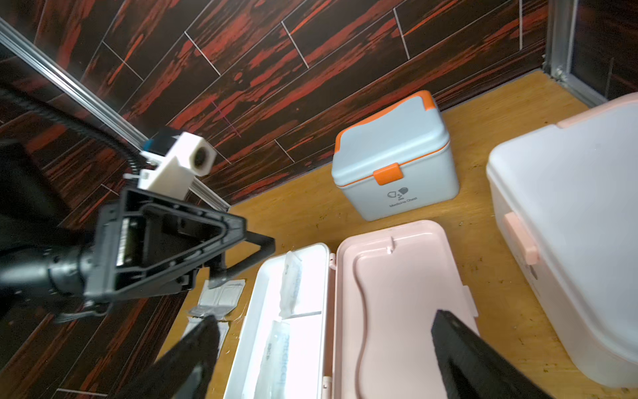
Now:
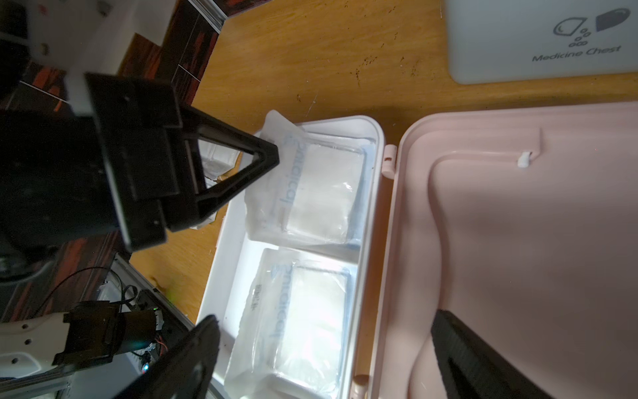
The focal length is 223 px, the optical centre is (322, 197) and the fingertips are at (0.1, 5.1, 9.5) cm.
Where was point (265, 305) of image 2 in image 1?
[274, 359]
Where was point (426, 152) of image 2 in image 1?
[350, 255]
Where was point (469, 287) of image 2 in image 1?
[377, 317]
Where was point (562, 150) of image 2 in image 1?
[400, 243]
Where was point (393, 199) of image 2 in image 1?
[336, 279]
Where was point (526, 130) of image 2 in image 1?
[386, 238]
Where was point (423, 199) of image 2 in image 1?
[352, 278]
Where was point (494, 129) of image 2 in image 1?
[373, 240]
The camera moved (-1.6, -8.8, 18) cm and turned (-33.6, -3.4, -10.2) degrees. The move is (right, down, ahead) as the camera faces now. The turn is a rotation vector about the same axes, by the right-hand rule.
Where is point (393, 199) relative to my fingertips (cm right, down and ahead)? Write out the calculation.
Same point in image 1: (336, 279)
Lens distortion: small, but non-square pixels can throw off triangulation
Estimated depth ≈ 15.9 cm
Right of the camera = (x - centre x) · depth / focal length = (393 - 322) · 15.9 / 223 = 5.1 cm
Down from the camera = (y - centre y) · depth / focal length = (199 - 197) · 15.9 / 223 = 0.1 cm
Offset = (right, down, depth) - fingertips = (5.1, 0.1, 15.9) - (0.1, 5.1, 9.5) = (5.0, -5.0, 6.4) cm
Between the fingers? no
